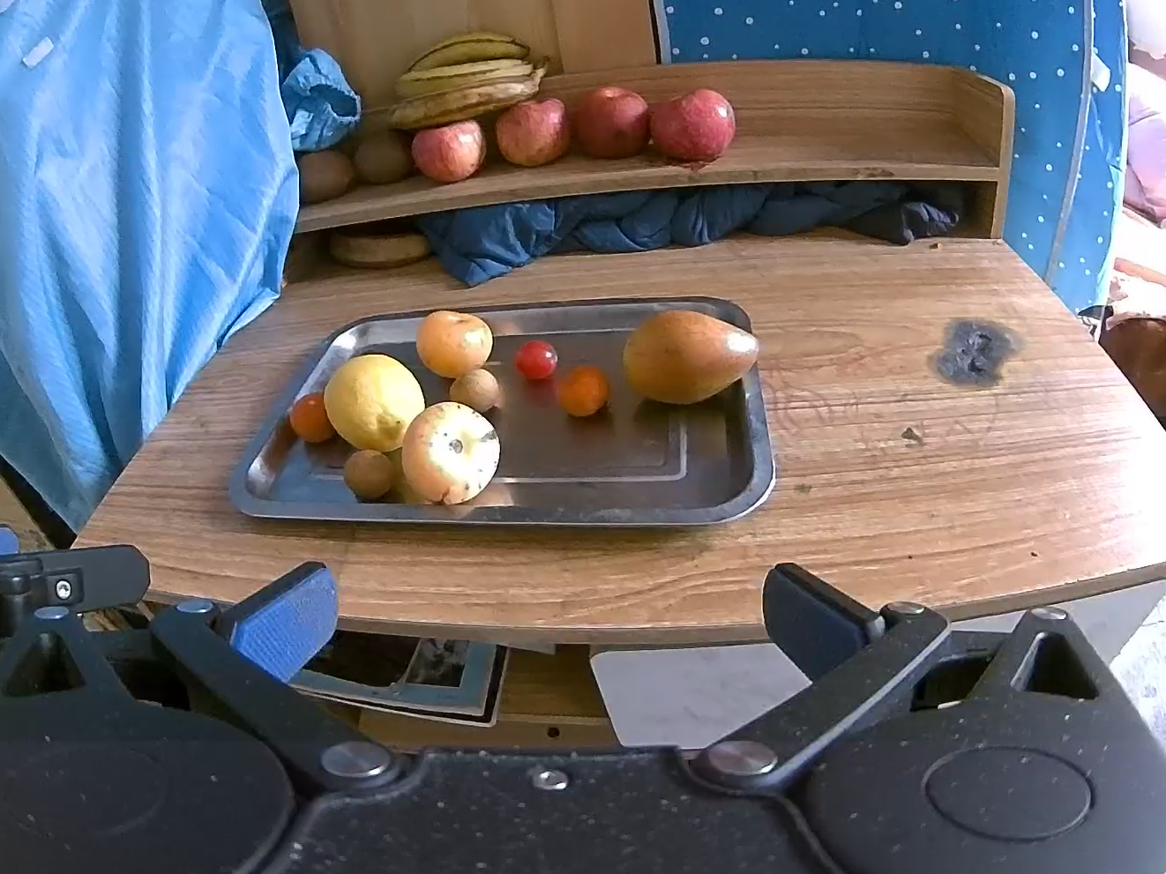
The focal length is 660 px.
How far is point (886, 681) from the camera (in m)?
0.067
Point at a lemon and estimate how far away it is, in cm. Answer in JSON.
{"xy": [373, 397], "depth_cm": 34.6}
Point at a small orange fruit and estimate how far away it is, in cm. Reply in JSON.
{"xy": [310, 421], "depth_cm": 38.2}
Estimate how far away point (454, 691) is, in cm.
38.7
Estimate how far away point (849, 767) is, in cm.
5.1
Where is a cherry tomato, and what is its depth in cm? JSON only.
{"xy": [534, 362], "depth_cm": 40.3}
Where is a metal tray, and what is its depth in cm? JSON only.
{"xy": [638, 465], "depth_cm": 34.0}
